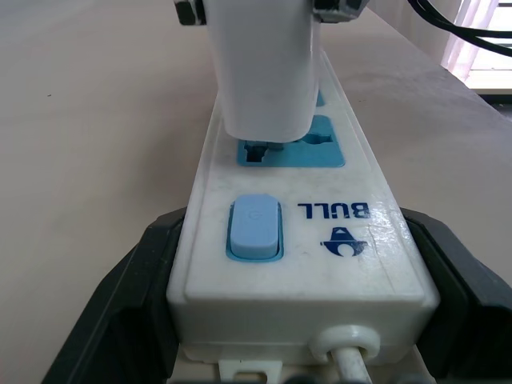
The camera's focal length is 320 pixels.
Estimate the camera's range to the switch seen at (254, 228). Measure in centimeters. 7.3 cm
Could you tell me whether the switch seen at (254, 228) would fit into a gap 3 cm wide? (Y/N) Y
